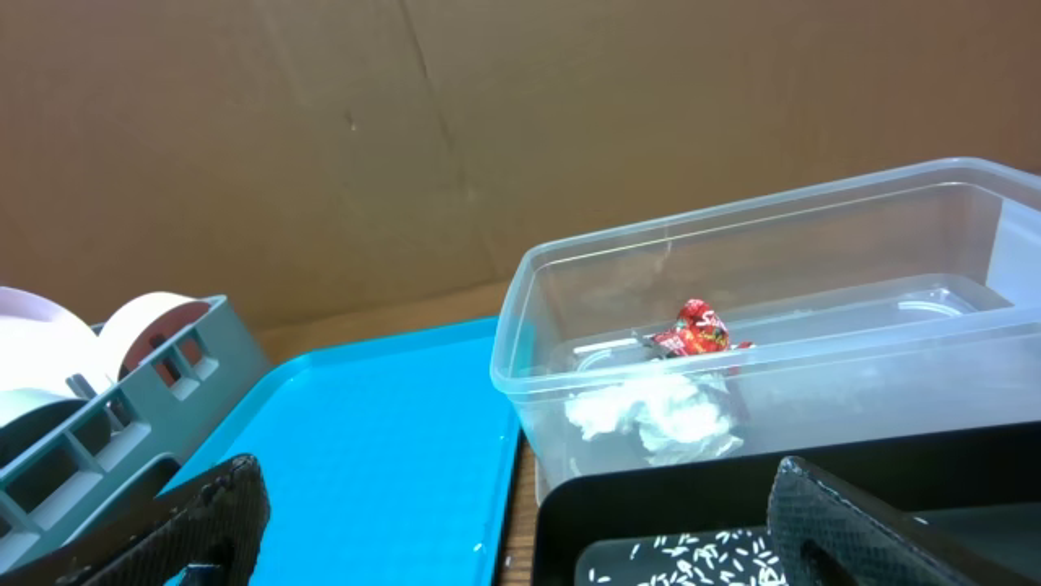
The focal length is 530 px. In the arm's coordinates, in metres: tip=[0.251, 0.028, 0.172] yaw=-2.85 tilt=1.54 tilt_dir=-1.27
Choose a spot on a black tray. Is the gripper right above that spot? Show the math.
Black tray: at (949, 472)
Going straight down, the gripper lands: below the image
Offset right in the image ≈ 0.165 m
Offset up in the image ≈ 0.115 m
Image right, in the arm's axes = (cos(yaw), sin(yaw)) = (cos(-2.85), sin(-2.85)) = (-0.958, -0.287)
Image up, in the arm's axes = (-sin(yaw), cos(yaw)) = (0.287, -0.958)
Move = offset right × image right + offset up × image up = 0.165 × (-0.958, -0.287) + 0.115 × (0.287, -0.958) = (-0.125, -0.158) m
Goal = tip + move = (0.251, 0.028) + (-0.125, -0.158) = (0.126, -0.130) m
Distance to move = √((-0.125)² + (-0.158)²) = 0.201 m
Lined up (within 0.02 m)? 0.201 ≥ 0.02, so no
